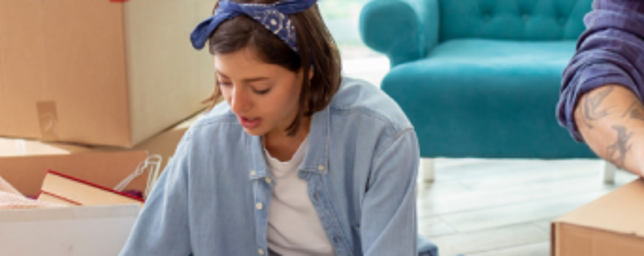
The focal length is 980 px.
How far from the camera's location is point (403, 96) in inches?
78.7

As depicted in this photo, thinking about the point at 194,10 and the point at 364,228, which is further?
the point at 194,10

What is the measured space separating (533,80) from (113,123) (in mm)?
812

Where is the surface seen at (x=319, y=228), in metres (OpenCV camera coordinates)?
(0.00, 0.14, 1.36)

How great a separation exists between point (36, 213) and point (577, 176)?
60.7 inches

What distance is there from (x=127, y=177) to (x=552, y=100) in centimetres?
84

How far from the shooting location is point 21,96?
1.81 metres

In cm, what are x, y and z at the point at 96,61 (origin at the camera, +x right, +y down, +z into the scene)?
(-39, -12, 175)

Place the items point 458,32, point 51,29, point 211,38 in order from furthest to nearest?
1. point 458,32
2. point 51,29
3. point 211,38

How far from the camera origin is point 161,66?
1.87 meters

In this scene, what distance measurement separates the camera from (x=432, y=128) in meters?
2.00

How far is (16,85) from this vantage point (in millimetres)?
1803

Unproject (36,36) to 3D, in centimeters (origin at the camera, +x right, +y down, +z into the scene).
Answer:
(-50, -16, 177)

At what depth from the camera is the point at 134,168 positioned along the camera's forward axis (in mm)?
1747

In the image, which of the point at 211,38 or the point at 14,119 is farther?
the point at 14,119

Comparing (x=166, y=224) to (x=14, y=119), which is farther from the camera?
(x=14, y=119)

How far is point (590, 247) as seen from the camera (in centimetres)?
65

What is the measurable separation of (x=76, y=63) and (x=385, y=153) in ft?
2.33

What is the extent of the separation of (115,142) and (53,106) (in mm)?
126

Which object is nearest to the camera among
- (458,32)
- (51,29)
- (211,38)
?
(211,38)

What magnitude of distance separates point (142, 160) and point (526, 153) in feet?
2.51

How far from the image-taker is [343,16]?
2962 mm

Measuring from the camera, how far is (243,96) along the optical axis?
124cm
